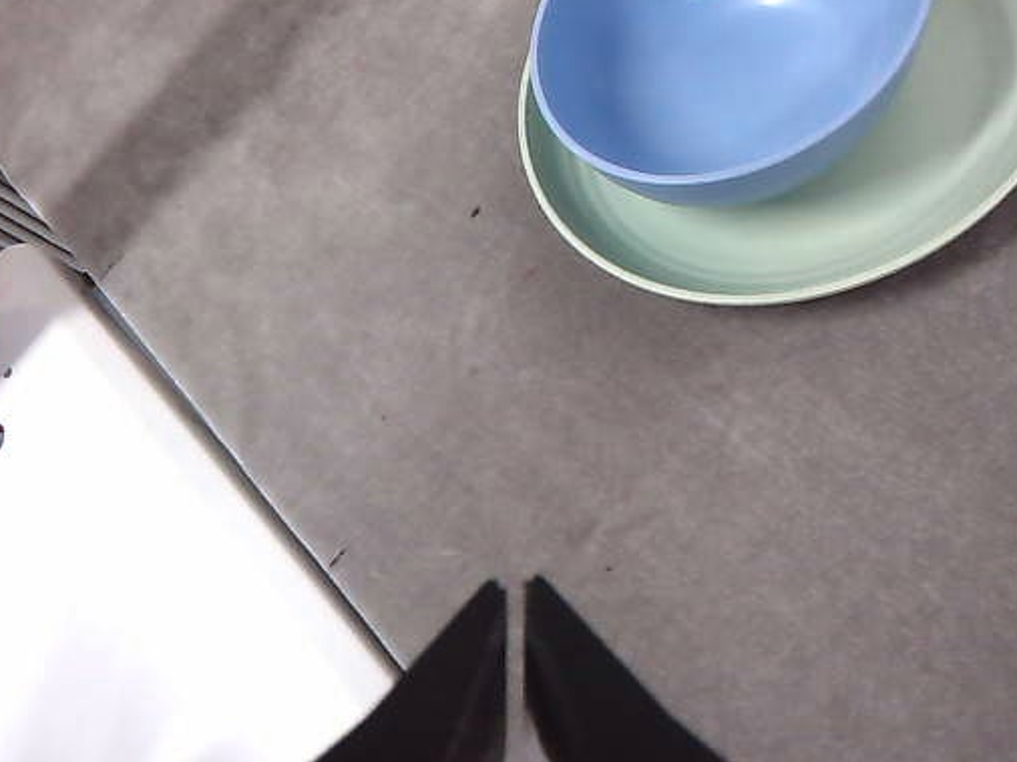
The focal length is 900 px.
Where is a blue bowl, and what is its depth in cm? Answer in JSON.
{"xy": [720, 51], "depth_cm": 36.6}
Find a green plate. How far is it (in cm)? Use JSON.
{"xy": [987, 91], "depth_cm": 31.2}
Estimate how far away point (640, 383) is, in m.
0.340
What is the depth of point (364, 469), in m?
0.375
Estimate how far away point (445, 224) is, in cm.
40.1
